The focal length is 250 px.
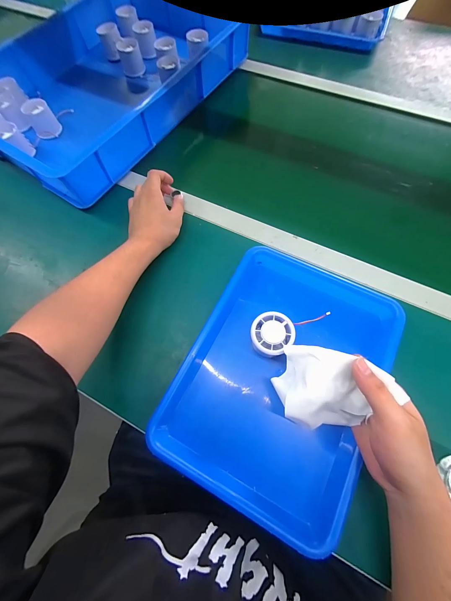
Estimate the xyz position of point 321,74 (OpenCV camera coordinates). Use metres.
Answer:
(0.235, -0.551, 0.610)

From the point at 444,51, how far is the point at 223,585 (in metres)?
1.078

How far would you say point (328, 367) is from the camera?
27.3 centimetres

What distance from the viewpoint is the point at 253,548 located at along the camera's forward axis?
0.288m

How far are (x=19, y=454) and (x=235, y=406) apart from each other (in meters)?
0.245

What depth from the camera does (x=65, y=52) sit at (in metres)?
0.602

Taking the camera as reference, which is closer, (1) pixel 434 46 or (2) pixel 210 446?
(2) pixel 210 446

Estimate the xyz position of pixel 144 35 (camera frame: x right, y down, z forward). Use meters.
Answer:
(-0.194, -0.636, 0.601)

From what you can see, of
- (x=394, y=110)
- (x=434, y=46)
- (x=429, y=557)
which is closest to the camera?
(x=429, y=557)

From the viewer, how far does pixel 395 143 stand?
500mm

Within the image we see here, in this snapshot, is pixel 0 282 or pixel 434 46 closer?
pixel 0 282

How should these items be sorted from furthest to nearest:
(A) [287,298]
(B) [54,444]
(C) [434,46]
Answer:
(C) [434,46] → (A) [287,298] → (B) [54,444]

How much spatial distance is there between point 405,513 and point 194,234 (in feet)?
1.482

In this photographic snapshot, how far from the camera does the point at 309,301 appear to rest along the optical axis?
39.5 centimetres

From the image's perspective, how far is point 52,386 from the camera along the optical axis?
0.230 m

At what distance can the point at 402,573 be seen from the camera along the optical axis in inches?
10.06

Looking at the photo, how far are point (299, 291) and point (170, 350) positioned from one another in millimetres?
223

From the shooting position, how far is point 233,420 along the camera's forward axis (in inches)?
13.82

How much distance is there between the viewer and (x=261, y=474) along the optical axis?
0.323 metres

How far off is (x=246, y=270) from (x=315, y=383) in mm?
200

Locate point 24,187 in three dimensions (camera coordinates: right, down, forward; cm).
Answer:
(-40.5, -22.8, 50.4)

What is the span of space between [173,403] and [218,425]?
7.0 cm
